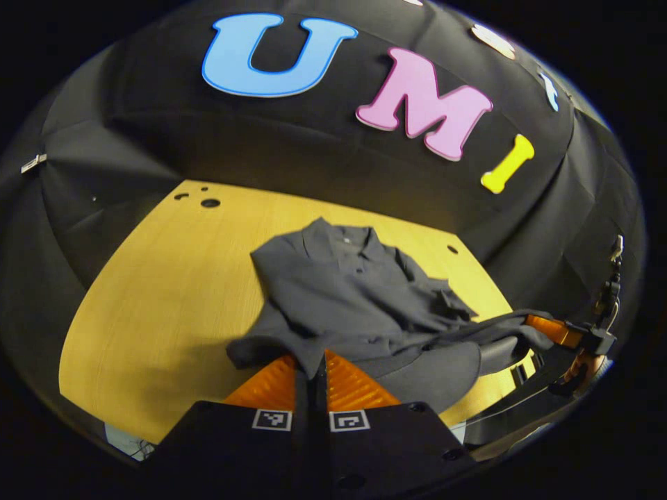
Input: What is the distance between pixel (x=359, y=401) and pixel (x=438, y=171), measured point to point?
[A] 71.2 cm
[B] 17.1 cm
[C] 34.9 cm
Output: [A]
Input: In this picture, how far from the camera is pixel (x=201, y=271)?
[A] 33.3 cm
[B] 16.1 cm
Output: [A]
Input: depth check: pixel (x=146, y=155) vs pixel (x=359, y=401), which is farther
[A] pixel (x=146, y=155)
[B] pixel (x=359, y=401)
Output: [A]
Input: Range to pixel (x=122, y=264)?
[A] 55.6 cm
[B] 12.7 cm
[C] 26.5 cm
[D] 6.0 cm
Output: [C]
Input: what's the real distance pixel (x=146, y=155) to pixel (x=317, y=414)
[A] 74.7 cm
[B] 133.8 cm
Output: [A]
